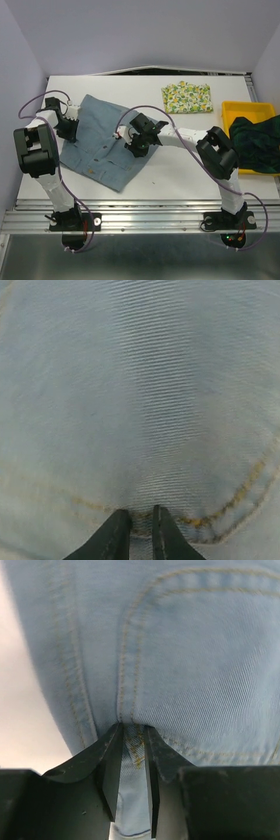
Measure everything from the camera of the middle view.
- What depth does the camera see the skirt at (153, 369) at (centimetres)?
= 14.8
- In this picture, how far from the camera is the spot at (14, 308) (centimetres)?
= 15.2
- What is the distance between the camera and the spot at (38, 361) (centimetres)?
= 15.4
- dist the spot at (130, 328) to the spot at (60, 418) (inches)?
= 1.6
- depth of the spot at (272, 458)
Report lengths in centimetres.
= 14.7
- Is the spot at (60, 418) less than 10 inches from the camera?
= yes
